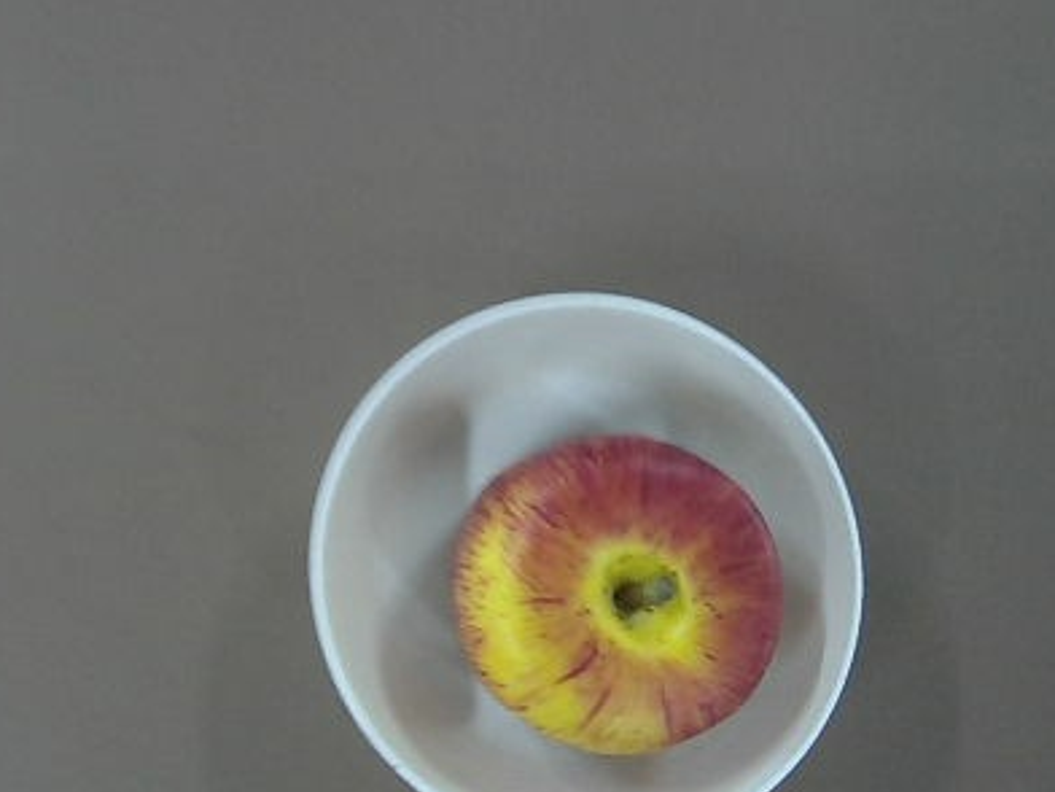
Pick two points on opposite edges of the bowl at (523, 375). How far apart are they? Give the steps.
True size ≈ 11.5 cm
Opposite edges: (310, 575), (859, 575)
Size in the image = 859 - 310 = 549 px
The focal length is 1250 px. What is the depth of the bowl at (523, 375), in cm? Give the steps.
Distance = focal length × true size / size in the image = 1250 × 11.5 / 549 = 26.2 cm
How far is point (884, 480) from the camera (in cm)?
28.1
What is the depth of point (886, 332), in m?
0.280
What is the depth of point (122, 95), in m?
0.288
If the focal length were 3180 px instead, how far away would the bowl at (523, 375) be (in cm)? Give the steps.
Distance = focal length × true size / size in the image = 3180 × 11.5 / 549 = 66.6 cm
